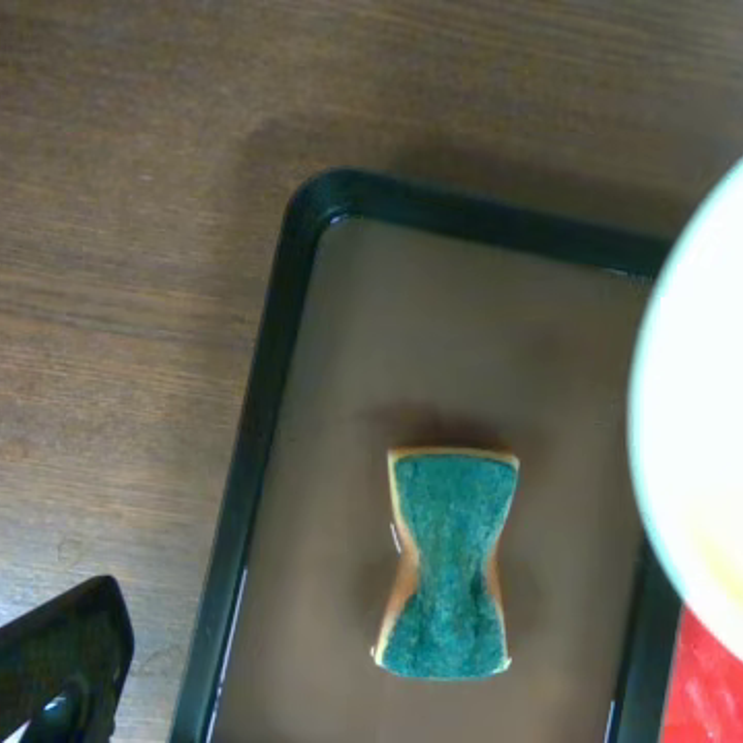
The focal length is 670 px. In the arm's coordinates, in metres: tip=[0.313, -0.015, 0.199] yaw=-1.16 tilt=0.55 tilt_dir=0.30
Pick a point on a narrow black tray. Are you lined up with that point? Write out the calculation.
Narrow black tray: at (345, 195)
Where the gripper would land: (430, 497)
Gap right in the picture ≈ -0.038 m
Gap up in the picture ≈ 0.127 m
Picture right, in the arm's axes = (cos(yaw), sin(yaw)) = (cos(-1.16), sin(-1.16)) = (0.399, -0.917)
Picture up, in the arm's axes = (-sin(yaw), cos(yaw)) = (0.917, 0.399)
Move = gap right × picture right + gap up × picture up = -0.038 × (0.399, -0.917) + 0.127 × (0.917, 0.399) = (0.101, 0.086) m
New position = tip + move = (0.313, -0.015) + (0.101, 0.086) = (0.414, 0.071) m
Distance to move = √(0.101² + 0.086²) = 0.133 m
Lined up (within 0.02 m)? 0.133 ≥ 0.02, so no
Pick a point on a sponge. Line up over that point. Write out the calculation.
Sponge: at (442, 642)
Where the gripper would land: (430, 497)
Gap right in the picture ≈ 0.007 m
Gap up in the picture ≈ -0.057 m
Picture right, in the arm's axes = (cos(yaw), sin(yaw)) = (cos(-1.16), sin(-1.16)) = (0.399, -0.917)
Picture up, in the arm's axes = (-sin(yaw), cos(yaw)) = (0.917, 0.399)
Move = gap right × picture right + gap up × picture up = 0.007 × (0.399, -0.917) + (-0.057) × (0.917, 0.399) = (-0.049, -0.029) m
New position = tip + move = (0.313, -0.015) + (-0.049, -0.029) = (0.264, -0.044) m
Distance to move = √((-0.049)² + (-0.029)²) = 0.057 m
Already lined up (within 0.02 m)? 0.057 ≥ 0.02, so no
